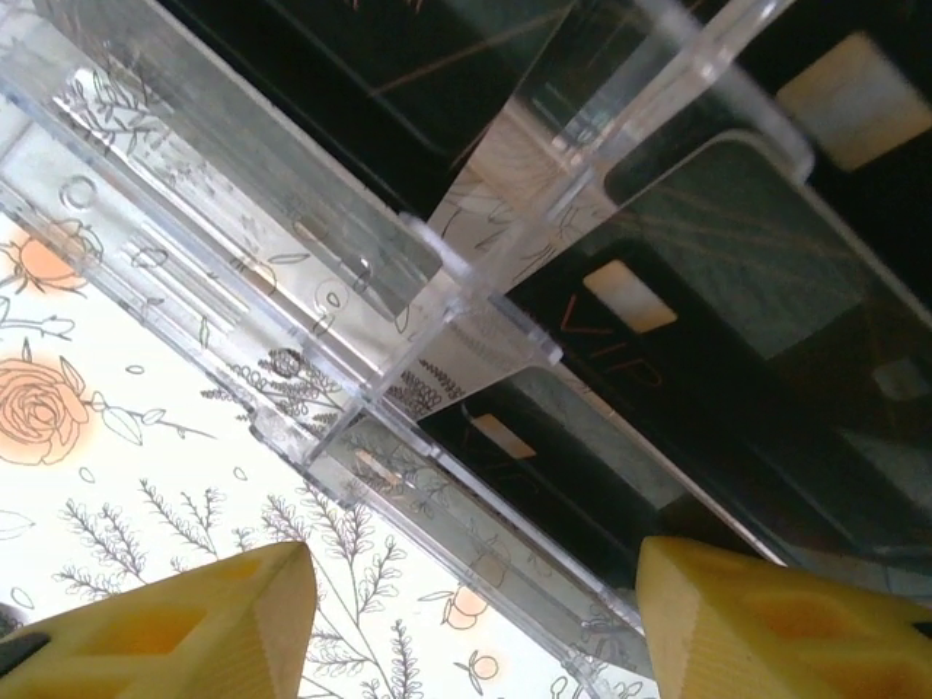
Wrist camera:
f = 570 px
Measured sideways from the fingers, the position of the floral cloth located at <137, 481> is 8.5 centimeters to the left.
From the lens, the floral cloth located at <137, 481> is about 14.2 centimeters away.
